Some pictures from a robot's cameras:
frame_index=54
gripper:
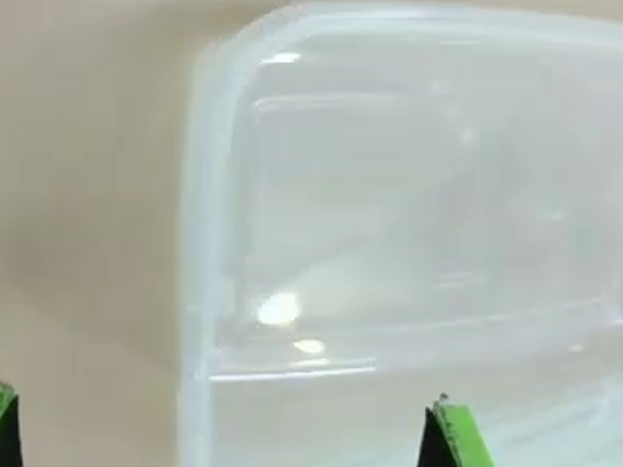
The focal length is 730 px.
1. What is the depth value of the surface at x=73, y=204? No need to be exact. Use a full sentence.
The distance from the camera to the surface at x=73, y=204 comes out to 29 centimeters.
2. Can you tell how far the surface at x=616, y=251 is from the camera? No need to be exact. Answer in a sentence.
Relative to the camera, the surface at x=616, y=251 sits at a depth of 42 centimeters.
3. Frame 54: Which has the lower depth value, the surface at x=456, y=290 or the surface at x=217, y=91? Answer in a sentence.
The surface at x=456, y=290 and the surface at x=217, y=91 differ in depth, and the closer of them is the surface at x=217, y=91.
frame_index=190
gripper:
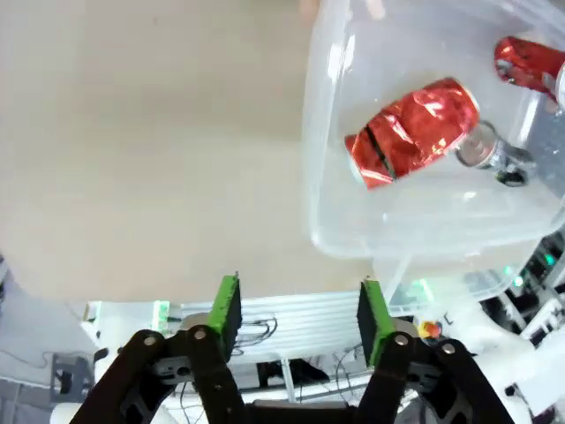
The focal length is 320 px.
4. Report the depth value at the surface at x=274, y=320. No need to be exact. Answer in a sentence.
Looking through the camera, the surface at x=274, y=320 is about 83 centimeters away.
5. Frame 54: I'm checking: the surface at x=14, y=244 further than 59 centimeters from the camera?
no
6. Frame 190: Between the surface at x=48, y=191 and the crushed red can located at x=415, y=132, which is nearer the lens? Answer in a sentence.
Between the surface at x=48, y=191 and the crushed red can located at x=415, y=132, the nearer to the camera turns out to be the crushed red can located at x=415, y=132.
